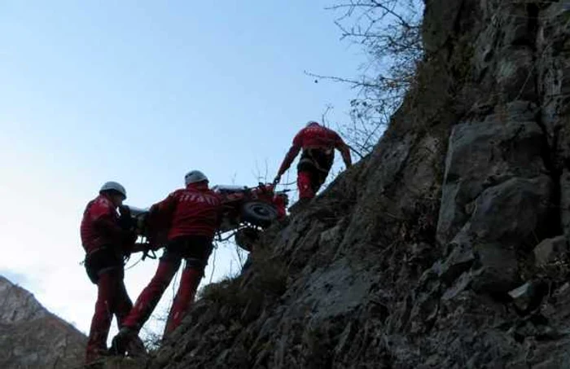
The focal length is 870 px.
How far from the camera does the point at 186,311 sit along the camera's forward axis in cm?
884

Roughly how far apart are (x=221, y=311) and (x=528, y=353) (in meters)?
4.00

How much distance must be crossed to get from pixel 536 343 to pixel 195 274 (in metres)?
5.68

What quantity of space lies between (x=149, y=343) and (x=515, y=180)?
4737 millimetres

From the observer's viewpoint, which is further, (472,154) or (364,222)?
(364,222)

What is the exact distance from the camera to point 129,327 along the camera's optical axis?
8555 millimetres

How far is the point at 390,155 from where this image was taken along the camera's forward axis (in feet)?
22.3

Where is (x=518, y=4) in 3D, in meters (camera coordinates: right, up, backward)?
(1.57, 1.21, -5.85)

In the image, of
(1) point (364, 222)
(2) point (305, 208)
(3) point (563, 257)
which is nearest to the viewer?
(3) point (563, 257)

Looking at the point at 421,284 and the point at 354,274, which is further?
the point at 354,274

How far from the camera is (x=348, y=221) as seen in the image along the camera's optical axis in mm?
7062

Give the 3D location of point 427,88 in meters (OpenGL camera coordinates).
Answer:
(1.10, 0.74, -6.69)

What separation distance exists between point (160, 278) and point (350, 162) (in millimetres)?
2544

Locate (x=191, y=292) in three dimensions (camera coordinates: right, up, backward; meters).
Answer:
(-0.97, -1.12, -9.00)

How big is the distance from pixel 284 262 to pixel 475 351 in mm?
3521

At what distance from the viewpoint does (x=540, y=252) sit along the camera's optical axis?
4.34 meters

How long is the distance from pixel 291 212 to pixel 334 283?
349cm

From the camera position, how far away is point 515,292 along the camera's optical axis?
423cm

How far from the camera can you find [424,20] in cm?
769

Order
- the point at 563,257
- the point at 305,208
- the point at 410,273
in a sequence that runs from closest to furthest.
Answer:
the point at 563,257, the point at 410,273, the point at 305,208

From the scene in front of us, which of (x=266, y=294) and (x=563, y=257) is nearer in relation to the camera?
(x=563, y=257)

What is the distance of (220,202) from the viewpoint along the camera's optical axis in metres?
9.98

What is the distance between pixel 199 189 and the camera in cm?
986
